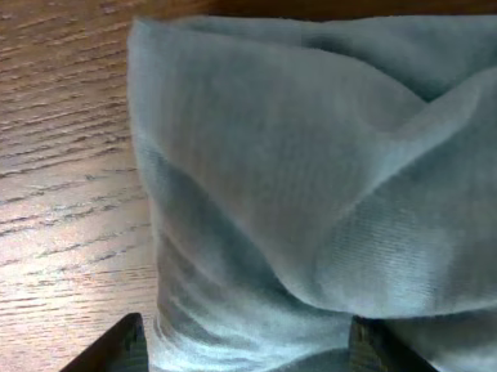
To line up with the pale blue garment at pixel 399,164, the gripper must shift right.
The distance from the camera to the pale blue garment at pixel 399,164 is 77 mm.
